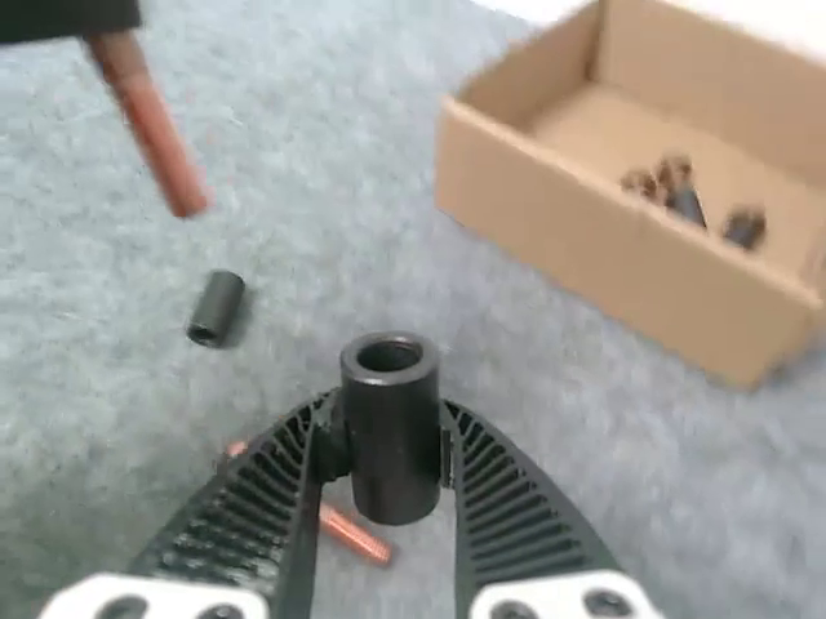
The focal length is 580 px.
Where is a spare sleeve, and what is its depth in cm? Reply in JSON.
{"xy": [216, 308], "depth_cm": 26.6}
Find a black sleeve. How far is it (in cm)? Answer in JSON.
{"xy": [389, 388], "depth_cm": 11.1}
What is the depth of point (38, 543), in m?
0.216
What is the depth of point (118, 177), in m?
0.334
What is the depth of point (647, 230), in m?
0.250
